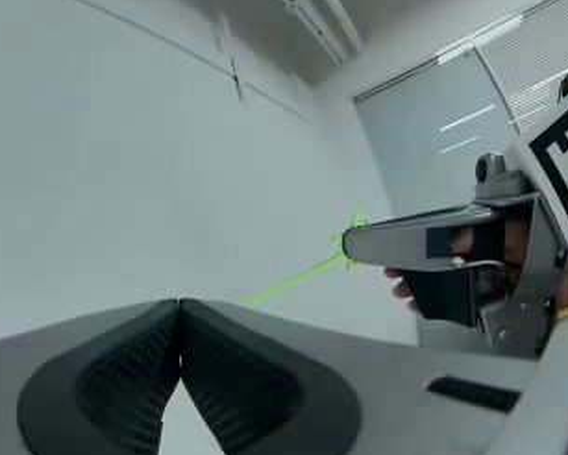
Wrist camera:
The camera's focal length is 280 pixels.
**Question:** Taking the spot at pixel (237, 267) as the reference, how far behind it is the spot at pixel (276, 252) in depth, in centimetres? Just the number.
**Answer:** 22.9

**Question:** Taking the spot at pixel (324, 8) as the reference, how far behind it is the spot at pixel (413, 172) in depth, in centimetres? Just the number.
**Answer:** 39.1

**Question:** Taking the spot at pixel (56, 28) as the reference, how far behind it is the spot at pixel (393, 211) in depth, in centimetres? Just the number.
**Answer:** 174.1

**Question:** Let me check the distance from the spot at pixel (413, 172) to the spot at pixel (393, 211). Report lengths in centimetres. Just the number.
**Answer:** 31.4

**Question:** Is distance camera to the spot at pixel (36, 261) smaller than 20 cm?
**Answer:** No

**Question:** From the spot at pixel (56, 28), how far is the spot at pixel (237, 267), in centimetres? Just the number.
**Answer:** 92.7

